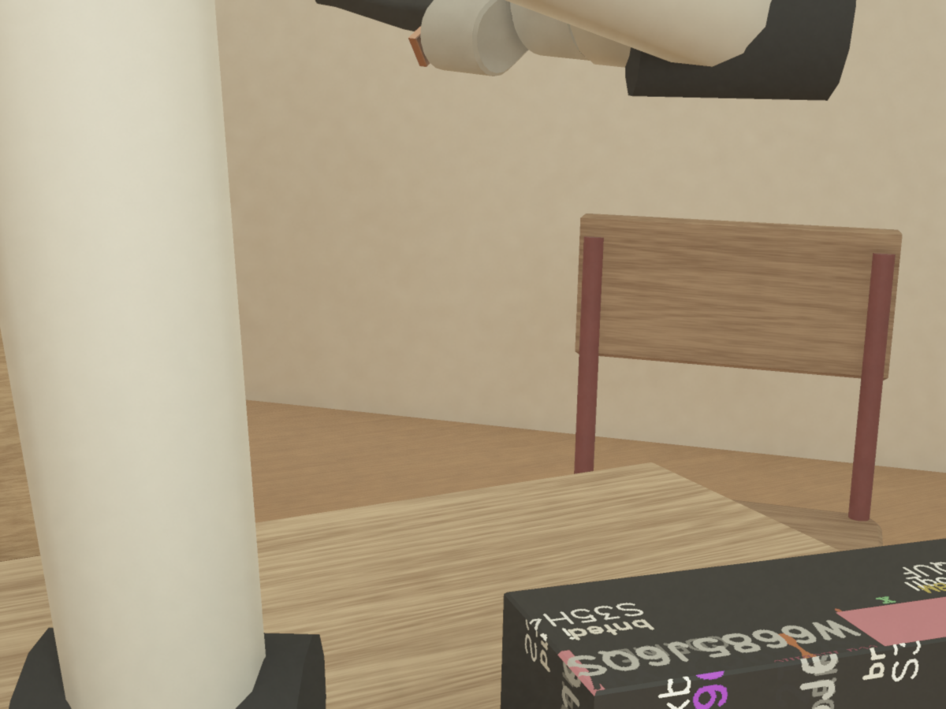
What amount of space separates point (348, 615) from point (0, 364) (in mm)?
1998

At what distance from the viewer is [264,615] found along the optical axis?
2.431ft

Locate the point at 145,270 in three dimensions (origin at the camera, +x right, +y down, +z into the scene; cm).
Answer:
(-8.1, -2.1, 30.1)

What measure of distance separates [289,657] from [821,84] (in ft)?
1.111

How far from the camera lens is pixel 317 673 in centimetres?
42.4

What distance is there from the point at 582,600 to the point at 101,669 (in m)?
0.145

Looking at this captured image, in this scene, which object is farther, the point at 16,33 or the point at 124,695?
the point at 124,695

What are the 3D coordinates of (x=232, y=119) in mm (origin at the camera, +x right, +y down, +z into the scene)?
(-745, -728, 3772)

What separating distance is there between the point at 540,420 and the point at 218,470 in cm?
335.3

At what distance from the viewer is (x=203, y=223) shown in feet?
1.014

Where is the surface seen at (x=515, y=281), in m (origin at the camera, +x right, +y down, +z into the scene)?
(0.127, -0.216, 3.611)

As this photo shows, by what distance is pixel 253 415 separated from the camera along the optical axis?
148.74 inches

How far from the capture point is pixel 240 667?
374 mm

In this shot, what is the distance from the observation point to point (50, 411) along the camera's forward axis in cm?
31.8

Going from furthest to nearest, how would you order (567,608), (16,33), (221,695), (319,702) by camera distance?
(319,702) → (221,695) → (567,608) → (16,33)

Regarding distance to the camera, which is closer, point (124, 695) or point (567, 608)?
point (567, 608)

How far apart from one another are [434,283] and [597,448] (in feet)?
2.299

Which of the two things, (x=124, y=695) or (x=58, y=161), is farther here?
(x=124, y=695)

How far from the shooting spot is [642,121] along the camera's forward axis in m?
3.408

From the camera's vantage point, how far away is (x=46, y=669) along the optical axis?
0.388m

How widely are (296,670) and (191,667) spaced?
0.041 m

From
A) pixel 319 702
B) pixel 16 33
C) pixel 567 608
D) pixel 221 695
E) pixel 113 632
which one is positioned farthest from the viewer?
pixel 319 702

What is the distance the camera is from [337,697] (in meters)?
0.645
